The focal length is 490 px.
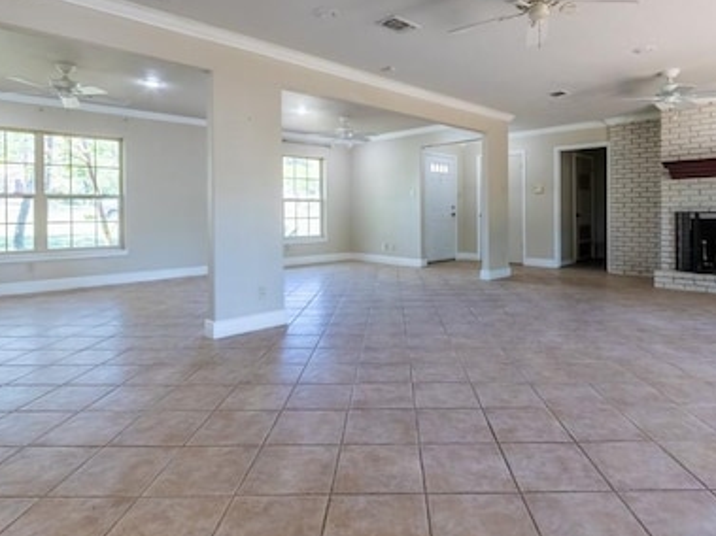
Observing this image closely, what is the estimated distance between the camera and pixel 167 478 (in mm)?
2133

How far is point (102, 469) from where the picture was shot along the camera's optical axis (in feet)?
7.33

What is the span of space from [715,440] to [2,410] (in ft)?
12.1

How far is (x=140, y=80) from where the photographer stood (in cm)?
564

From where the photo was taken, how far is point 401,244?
30.9ft

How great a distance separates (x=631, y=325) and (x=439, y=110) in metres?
3.60

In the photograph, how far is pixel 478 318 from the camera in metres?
4.87

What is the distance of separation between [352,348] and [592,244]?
8015mm

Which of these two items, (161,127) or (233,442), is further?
(161,127)

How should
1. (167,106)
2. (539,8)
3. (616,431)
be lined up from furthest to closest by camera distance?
1. (167,106)
2. (539,8)
3. (616,431)

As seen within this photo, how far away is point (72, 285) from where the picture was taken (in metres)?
7.12

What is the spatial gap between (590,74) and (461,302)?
9.58 feet

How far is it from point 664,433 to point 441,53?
12.0ft

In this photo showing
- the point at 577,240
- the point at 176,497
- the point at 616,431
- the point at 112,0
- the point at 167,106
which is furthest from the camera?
the point at 577,240

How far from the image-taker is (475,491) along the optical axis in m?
1.92

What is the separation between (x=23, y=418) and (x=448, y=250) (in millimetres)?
8050

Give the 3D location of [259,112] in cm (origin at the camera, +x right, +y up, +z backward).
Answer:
(-86, 141, -443)

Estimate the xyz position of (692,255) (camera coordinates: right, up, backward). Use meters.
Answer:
(4.57, 0.17, -6.37)

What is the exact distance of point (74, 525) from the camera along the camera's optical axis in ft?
6.04

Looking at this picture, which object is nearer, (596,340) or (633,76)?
(596,340)

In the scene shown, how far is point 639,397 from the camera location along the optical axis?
9.07ft

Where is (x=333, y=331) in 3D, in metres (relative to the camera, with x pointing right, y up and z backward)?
(-0.20, -0.56, -4.50)

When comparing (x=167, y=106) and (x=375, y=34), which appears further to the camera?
(x=167, y=106)
